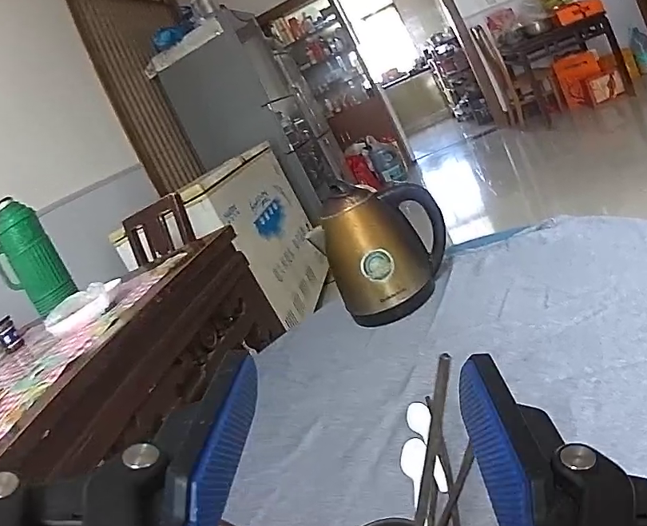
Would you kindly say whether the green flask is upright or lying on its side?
The green flask is standing upright.
Find the distance between the blue tablecloth at pixel (624, 363) and the camera.
approx. 42.9 cm
Quick one: depth of point (307, 308)?
approx. 240.0 cm
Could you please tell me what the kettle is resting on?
A cloth-covered table
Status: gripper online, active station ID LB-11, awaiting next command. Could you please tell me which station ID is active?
The active station ID is LB-11.
distance camera the bronze kettle at pixel (381, 260)
approx. 75.4 cm
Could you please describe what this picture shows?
A two-jawed gripper is held over a cloth-covered table with a kettle and some utensils, in a home with a wooden sideboard, a fridge and shelves in the background.
Roughly how far is the bronze kettle at pixel (381, 260) from the blue tablecloth at pixel (624, 363) in the actual scene?
approx. 40.6 cm
